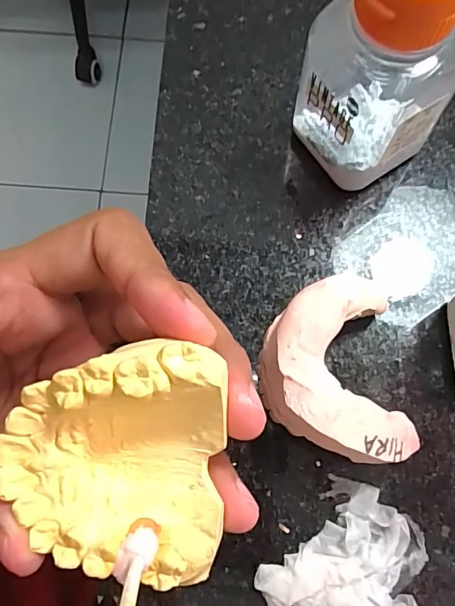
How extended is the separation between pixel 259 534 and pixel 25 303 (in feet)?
0.34

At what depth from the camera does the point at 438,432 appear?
0.16 m

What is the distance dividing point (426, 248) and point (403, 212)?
0.02 m

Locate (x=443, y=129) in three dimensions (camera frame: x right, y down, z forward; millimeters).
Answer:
(87, -68, 197)

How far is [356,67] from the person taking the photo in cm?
14.9

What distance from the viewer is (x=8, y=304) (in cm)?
13.3

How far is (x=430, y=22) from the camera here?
13.2 centimetres

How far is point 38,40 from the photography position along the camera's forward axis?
1.25 metres

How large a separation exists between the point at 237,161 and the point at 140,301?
10.0 cm

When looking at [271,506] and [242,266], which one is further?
[242,266]

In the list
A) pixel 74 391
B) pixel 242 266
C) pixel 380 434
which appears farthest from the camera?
pixel 242 266

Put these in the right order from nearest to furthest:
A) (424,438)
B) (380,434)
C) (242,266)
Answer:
(380,434)
(424,438)
(242,266)

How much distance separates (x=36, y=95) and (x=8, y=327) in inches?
55.03

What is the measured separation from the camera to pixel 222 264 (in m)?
0.18

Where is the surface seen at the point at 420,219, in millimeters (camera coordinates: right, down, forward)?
(75, -31, 186)

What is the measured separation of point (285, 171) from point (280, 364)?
0.285 feet

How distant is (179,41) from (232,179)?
6.9cm

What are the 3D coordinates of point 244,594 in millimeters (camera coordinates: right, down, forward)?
(5, 96, 142)

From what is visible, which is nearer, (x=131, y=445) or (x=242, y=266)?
(x=131, y=445)

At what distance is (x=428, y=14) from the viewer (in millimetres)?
130

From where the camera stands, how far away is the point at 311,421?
138mm

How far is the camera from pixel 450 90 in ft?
0.52

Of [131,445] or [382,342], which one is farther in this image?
[382,342]
